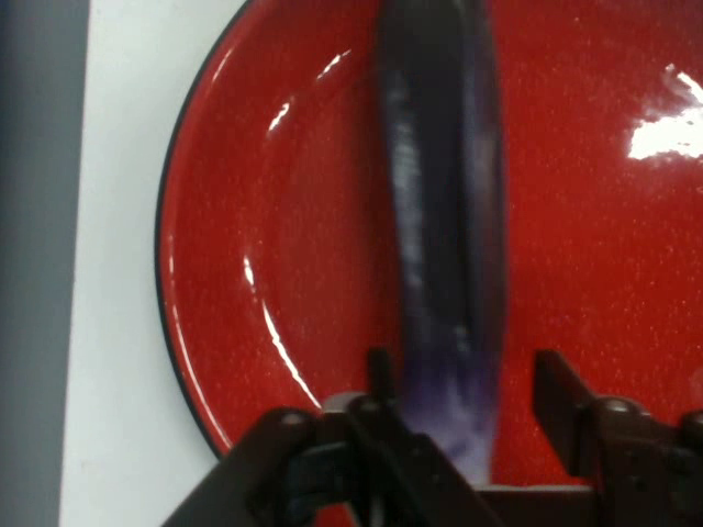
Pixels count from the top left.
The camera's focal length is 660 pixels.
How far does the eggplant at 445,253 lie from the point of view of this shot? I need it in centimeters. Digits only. 22.3
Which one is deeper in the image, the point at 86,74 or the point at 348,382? point at 86,74
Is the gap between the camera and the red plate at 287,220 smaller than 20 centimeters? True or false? False.
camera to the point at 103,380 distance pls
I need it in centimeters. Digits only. 26.9
